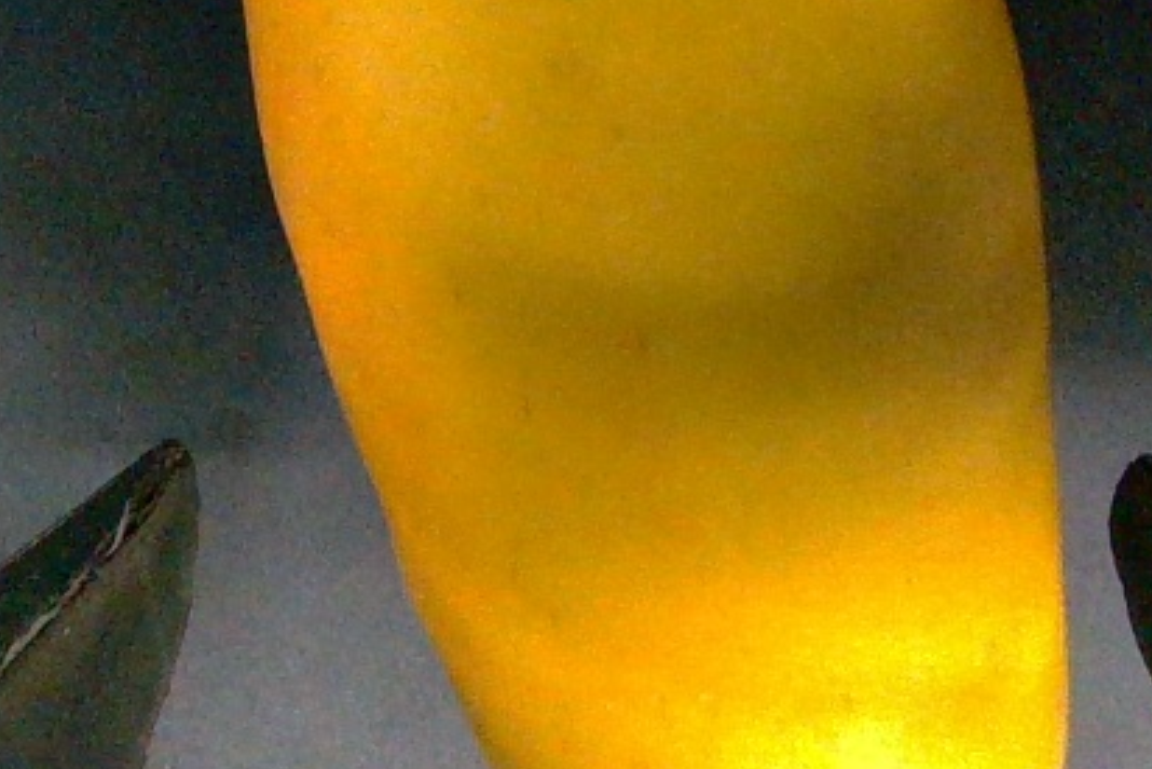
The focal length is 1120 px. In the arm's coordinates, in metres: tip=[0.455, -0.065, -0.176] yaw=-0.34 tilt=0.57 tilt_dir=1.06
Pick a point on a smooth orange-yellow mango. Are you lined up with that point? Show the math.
Smooth orange-yellow mango: pixel (647, 255)
Where the gripper would land: (650, 489)
Gap right in the image ≈ -0.007 m
Gap up in the image ≈ 0.021 m
Image right, in the arm's axes = (cos(yaw), sin(yaw)) = (cos(-0.34), sin(-0.34)) = (0.943, -0.333)
Image up, in the arm's axes = (-sin(yaw), cos(yaw)) = (0.333, 0.943)
Move = gap right * image right + gap up * image up = -0.007 * (0.943, -0.333) + 0.021 * (0.333, 0.943) = (0.000, 0.022) m
New position = tip + move = (0.455, -0.065) + (0.000, 0.022) = (0.455, -0.043) m
Distance to move = sqrt(0.000^2 + 0.022^2) = 0.022 m
Lined up (within 0.02 m)? 0.022 >= 0.02, so no
